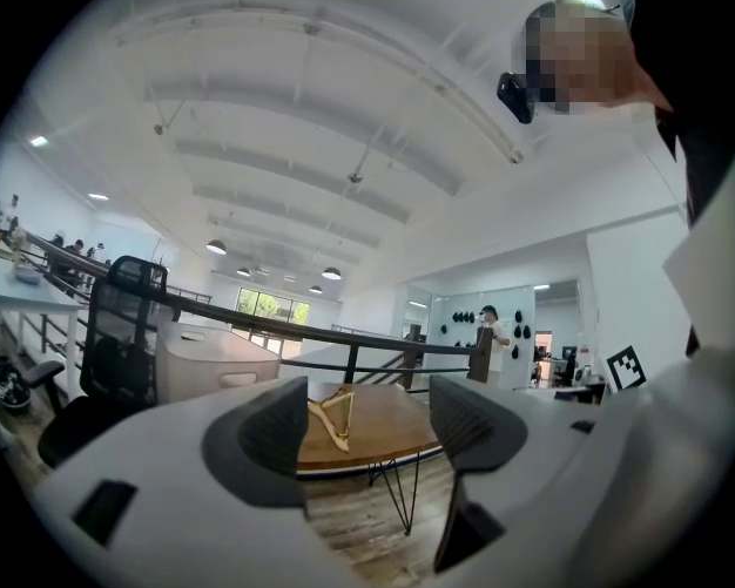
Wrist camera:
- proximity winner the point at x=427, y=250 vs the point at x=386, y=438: The point at x=386, y=438
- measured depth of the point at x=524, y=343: 2.8 m
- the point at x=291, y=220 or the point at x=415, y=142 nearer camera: The point at x=415, y=142
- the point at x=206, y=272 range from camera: 5.5 m
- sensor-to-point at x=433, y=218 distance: 3.2 m
